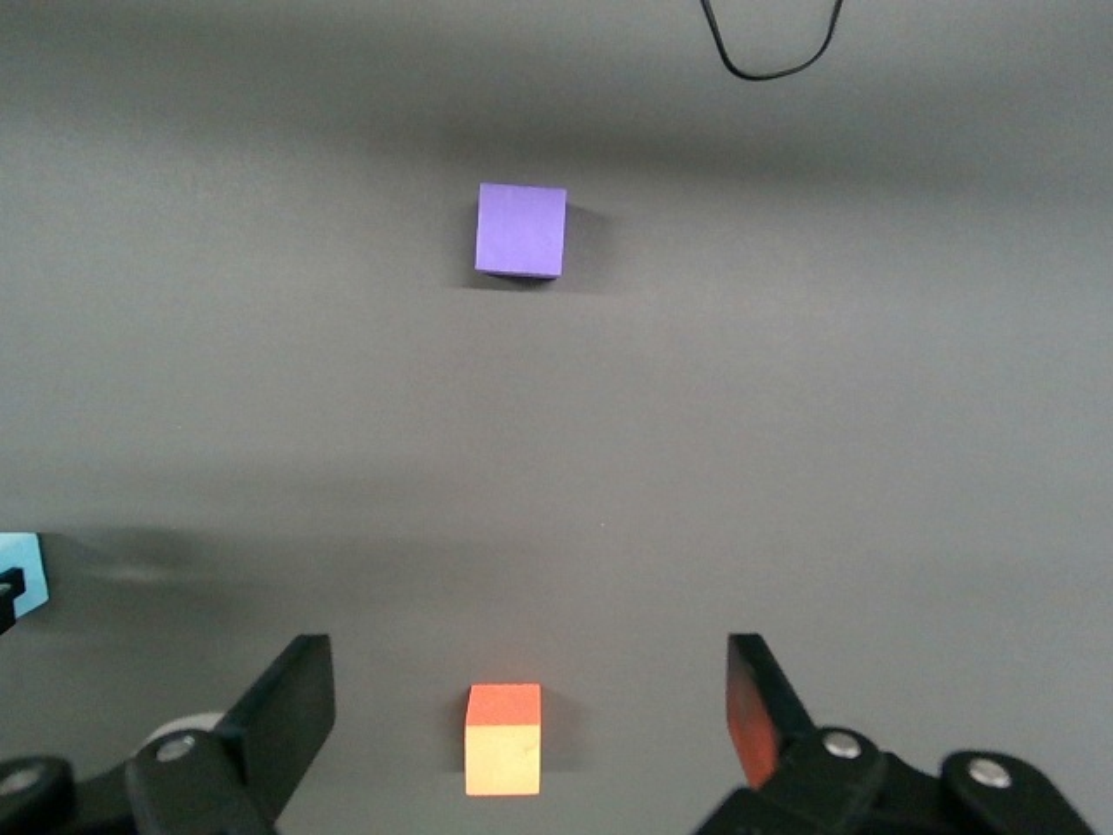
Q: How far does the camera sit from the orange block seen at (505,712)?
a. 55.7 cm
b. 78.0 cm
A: a
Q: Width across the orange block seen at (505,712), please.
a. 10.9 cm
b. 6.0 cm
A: b
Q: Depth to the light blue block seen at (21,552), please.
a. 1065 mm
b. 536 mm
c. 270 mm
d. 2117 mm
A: b
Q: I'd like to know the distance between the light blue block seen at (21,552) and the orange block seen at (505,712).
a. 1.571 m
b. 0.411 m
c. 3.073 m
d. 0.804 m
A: b
